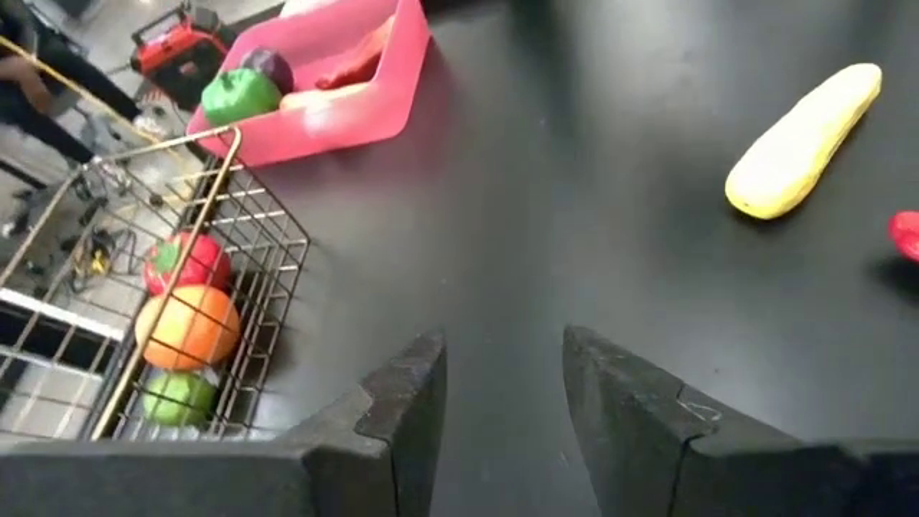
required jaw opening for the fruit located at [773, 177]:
1.4 in.
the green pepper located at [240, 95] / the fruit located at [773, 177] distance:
19.4 in.
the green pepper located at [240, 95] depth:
19.5 in.
